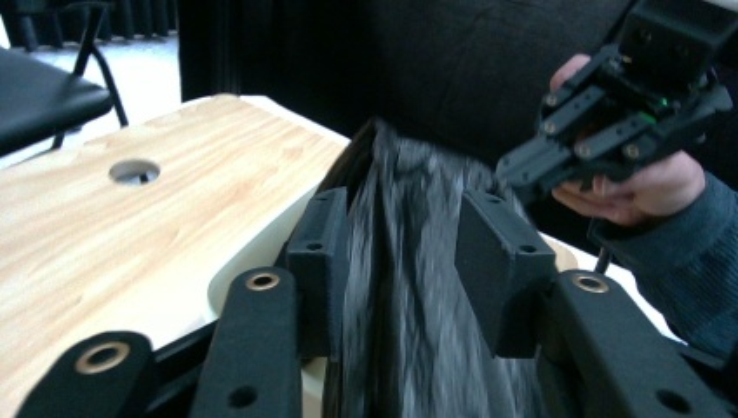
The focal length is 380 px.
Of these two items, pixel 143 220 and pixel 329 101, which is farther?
pixel 329 101

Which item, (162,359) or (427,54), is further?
(427,54)

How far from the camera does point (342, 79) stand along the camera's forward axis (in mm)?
1423

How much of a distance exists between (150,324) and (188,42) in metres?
1.315

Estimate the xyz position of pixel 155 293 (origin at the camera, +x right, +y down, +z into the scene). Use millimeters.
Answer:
(-179, 70, 316)

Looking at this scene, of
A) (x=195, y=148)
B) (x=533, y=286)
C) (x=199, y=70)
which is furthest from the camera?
(x=199, y=70)

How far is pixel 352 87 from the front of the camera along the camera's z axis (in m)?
1.421

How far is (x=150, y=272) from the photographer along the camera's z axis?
12.99 inches

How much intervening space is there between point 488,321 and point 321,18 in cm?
147.0

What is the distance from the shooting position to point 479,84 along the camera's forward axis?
1.222 metres

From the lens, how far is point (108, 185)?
1.309 feet

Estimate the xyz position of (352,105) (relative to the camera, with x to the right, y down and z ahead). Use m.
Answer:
(-0.064, -0.400, 1.452)

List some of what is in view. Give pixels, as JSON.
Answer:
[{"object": "bag", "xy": [409, 288]}]

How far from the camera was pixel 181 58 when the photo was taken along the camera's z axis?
1.346 meters

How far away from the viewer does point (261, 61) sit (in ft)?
4.918

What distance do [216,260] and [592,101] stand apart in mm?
327

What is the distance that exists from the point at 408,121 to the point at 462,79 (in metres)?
0.240

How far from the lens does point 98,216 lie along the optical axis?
0.363 m
